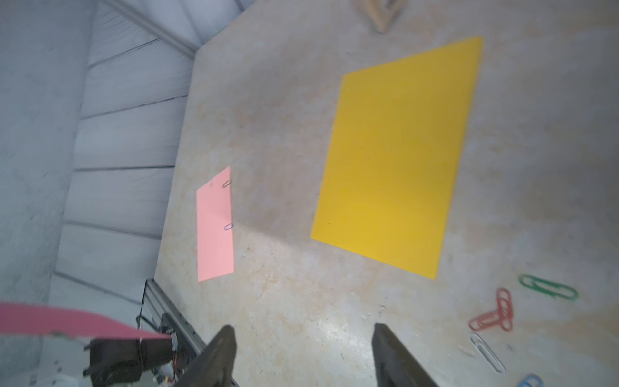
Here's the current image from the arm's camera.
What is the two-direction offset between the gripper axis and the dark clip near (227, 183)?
0.166 m to the left; 0.074 m down.
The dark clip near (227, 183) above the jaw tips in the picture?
Yes.
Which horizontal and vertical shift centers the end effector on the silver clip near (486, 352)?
0.139 m to the right; 0.081 m down.
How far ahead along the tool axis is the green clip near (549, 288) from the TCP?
0.050 m.
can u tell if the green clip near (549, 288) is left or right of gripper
Right.
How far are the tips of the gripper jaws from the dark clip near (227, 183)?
0.399 m.
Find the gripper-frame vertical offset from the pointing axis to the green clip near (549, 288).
0.027 m down.
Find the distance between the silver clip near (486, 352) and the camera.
0.168 m.
